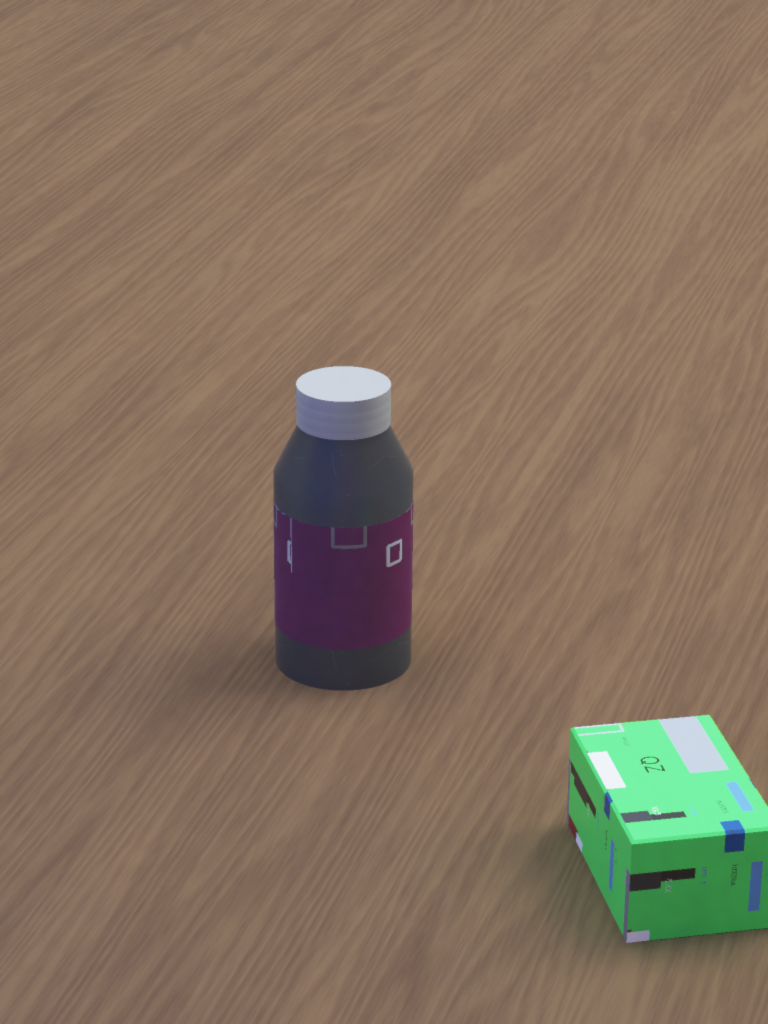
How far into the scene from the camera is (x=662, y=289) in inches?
47.97

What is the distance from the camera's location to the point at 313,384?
0.85 m

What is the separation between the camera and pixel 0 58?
1571mm

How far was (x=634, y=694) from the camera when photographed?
0.87 m

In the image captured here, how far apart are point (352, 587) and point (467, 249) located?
44.1 cm

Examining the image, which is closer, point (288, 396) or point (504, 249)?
point (288, 396)

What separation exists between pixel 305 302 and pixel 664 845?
519mm

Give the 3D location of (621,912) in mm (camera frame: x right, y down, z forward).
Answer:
(65, 110, 740)

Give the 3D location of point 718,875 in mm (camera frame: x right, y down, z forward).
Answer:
(91, 99, 734)

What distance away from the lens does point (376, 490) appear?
84.4 cm

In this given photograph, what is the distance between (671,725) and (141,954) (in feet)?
0.55

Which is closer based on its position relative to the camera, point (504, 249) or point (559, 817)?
point (559, 817)

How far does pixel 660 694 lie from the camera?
0.87 metres

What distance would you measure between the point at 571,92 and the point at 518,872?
2.687 feet

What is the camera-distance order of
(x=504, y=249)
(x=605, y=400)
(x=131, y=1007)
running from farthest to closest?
(x=504, y=249)
(x=605, y=400)
(x=131, y=1007)

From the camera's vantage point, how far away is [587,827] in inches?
30.34

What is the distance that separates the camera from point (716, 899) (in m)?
0.74
